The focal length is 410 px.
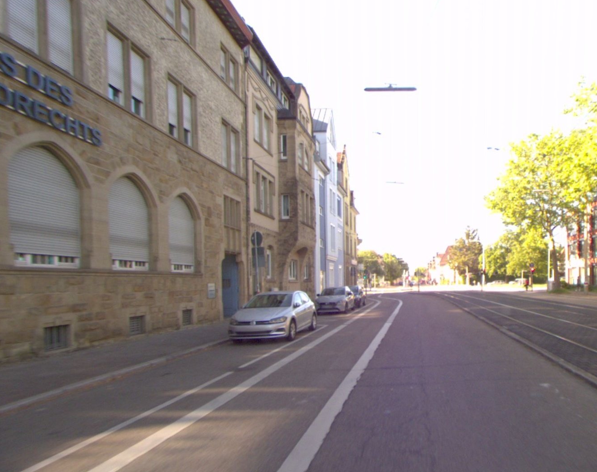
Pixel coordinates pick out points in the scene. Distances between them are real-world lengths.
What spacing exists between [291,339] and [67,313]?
5.11 meters

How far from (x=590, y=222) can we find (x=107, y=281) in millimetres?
47482

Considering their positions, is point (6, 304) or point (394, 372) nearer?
point (394, 372)

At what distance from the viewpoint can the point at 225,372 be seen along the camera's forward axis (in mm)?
8611

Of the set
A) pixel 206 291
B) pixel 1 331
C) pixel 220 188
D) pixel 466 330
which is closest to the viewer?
pixel 1 331

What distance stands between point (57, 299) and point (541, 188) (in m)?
42.6

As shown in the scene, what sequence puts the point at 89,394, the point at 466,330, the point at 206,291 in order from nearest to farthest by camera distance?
the point at 89,394
the point at 466,330
the point at 206,291

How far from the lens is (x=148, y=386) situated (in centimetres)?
800

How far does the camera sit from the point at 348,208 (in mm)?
49539

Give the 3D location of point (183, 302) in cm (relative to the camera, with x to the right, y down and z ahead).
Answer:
(-372, 240, 1563)

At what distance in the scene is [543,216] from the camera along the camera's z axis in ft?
132

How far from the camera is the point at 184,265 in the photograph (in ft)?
54.1

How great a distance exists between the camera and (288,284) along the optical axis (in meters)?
26.2

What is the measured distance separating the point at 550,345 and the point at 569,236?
163ft

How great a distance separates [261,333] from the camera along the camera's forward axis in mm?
11183

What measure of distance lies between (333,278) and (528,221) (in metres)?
24.0

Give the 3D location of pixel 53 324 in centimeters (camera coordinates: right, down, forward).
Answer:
(-520, 207, 1081)

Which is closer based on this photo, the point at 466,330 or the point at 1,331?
the point at 1,331

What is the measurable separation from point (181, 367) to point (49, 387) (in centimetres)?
228

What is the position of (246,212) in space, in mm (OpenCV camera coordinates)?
(-2169, -1032, 21393)

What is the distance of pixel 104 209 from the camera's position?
12668 millimetres

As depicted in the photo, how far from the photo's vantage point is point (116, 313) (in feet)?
41.6
